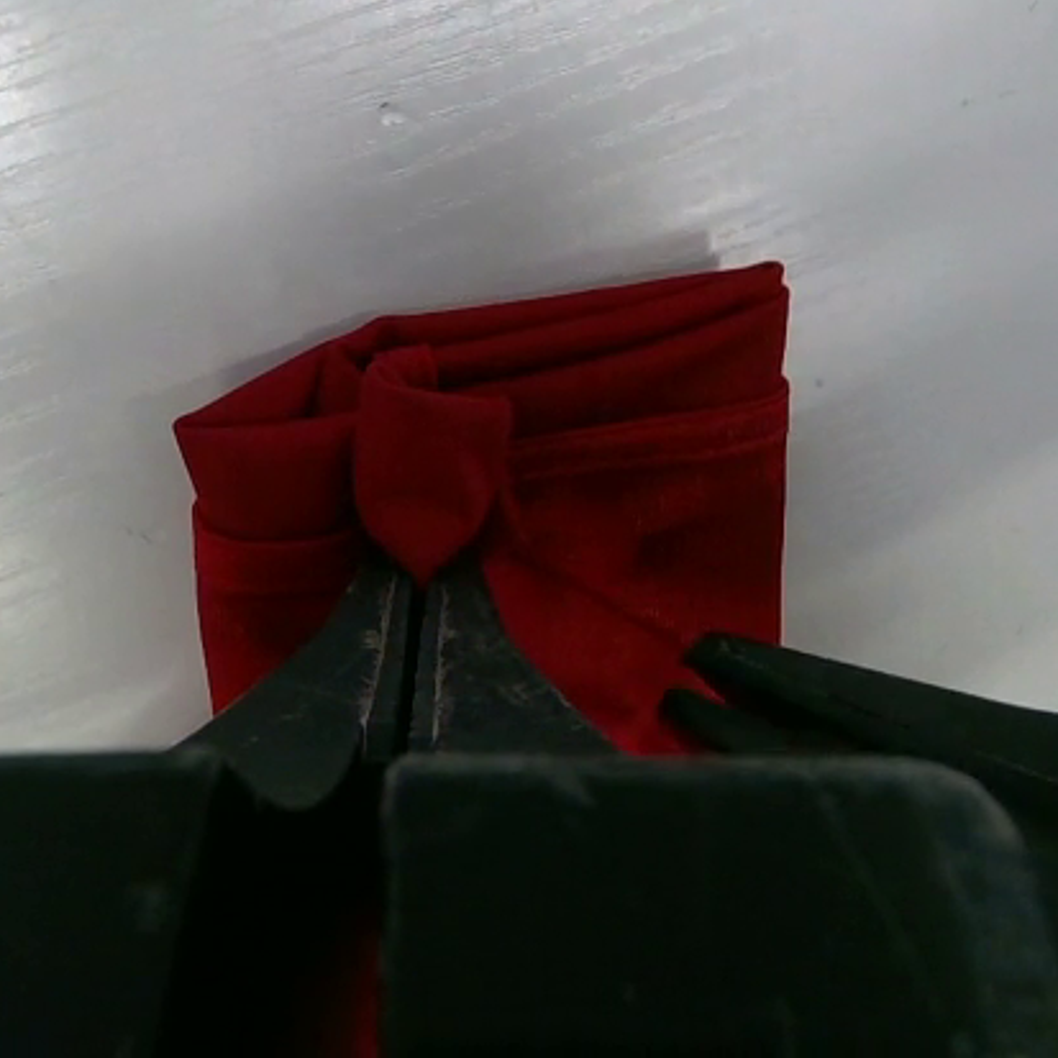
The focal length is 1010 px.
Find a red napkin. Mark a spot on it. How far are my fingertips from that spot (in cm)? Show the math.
Where the fingertips would meet: at (426, 567), depth ≈ 14.9 cm
Red napkin: at (593, 436), depth ≈ 15.0 cm
Forward = object depth - fingertip depth = 15.0 - 14.9 = 0.1 cm
Right of the fingertips ≈ 2.5 cm
Down from the fingertips ≈ -1.9 cm
Total distance = √(forward² + right² + down²) = √(0.1² + 2.5² + (-1.9)²) = 3.1 cm
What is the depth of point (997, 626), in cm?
20.6
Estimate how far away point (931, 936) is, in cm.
3.0
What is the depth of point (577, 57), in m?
0.134
